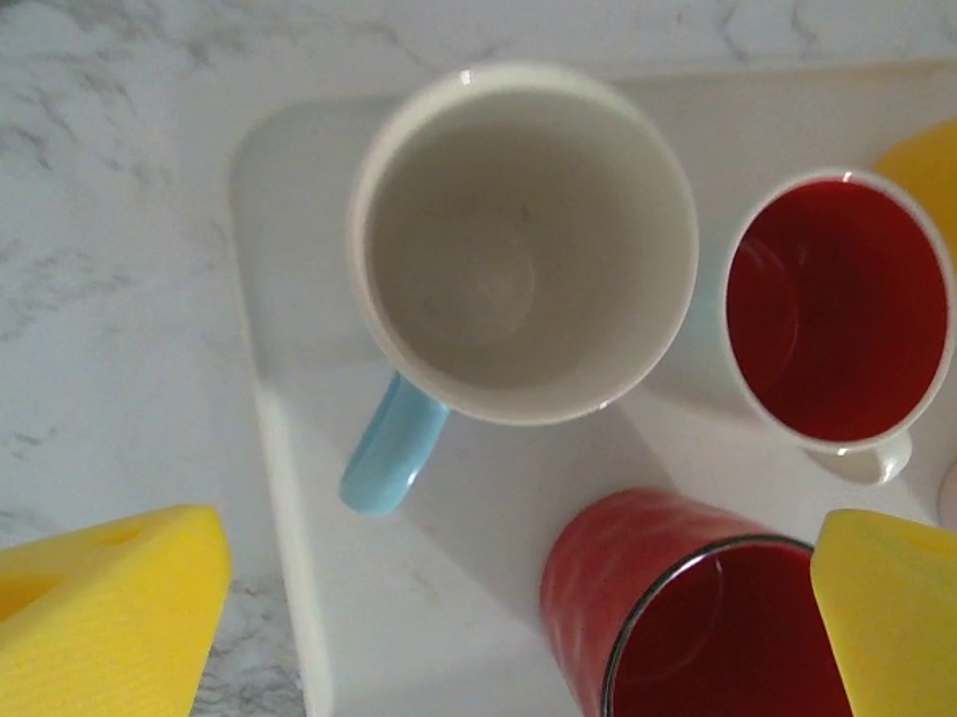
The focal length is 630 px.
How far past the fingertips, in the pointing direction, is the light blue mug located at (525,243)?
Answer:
6.3 inches
